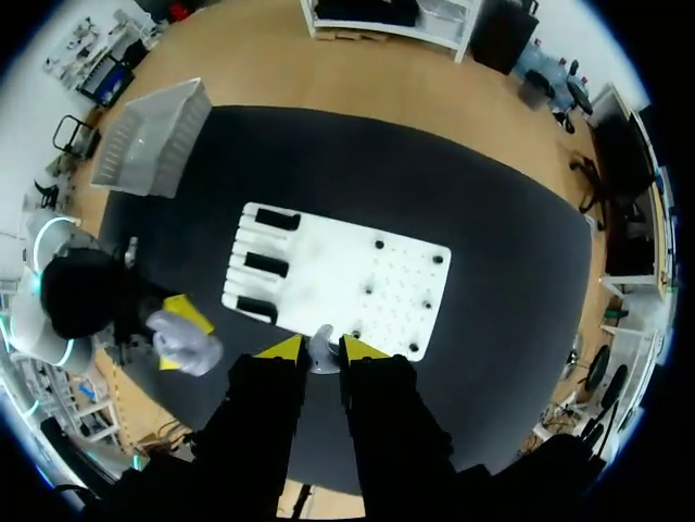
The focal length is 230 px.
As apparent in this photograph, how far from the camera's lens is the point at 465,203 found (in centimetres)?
28.7

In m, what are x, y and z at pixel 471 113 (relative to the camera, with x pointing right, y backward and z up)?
(0.860, -1.028, 0.865)

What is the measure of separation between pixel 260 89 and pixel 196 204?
138.4 centimetres

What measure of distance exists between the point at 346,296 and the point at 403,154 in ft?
0.708

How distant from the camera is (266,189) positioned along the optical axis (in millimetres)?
323

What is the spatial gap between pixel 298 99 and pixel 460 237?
4.417 ft

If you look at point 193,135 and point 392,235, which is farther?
point 193,135

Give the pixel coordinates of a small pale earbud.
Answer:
(323, 346)

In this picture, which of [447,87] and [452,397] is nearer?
[452,397]

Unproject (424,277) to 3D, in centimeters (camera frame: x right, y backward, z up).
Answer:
(11.9, -28.2, -3.1)

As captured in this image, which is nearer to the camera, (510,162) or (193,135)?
(193,135)

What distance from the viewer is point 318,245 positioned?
0.985ft

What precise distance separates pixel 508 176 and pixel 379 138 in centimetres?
22.5

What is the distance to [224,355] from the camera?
314 millimetres

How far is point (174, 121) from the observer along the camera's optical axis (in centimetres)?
27.1

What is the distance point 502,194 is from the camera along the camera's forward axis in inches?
11.00

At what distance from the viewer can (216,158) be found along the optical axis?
342 millimetres

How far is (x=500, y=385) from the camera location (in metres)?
0.257
